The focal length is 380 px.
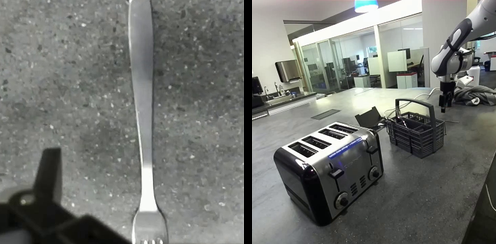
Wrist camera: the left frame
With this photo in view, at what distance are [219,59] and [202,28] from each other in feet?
0.07

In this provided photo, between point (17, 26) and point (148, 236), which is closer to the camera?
point (17, 26)

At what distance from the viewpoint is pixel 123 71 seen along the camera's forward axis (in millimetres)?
214

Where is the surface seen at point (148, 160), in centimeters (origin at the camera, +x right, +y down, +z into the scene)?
(1.6, 2.4, 23.5)

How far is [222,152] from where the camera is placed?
0.781 feet

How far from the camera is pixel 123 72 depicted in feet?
0.70

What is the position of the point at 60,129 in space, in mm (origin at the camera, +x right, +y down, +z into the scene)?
(-37, 4, 227)

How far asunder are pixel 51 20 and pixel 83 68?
3.2cm

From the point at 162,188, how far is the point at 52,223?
6.03 inches

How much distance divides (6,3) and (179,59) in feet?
0.33

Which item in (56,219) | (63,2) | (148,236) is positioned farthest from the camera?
(148,236)

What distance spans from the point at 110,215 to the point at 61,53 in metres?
0.11

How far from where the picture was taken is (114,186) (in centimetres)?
24.4

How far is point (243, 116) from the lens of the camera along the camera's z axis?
0.23m

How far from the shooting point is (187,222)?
0.26 m

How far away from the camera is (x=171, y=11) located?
8.00 inches

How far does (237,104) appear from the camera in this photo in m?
0.23

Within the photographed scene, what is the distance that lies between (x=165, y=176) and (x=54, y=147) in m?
0.07

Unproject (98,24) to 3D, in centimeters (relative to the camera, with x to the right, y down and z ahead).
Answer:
(-1.3, -5.3, 20.4)

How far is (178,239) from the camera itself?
10.37 inches

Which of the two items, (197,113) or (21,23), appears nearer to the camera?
(21,23)

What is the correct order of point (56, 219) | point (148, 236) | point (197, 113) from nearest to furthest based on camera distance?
point (56, 219) < point (197, 113) < point (148, 236)
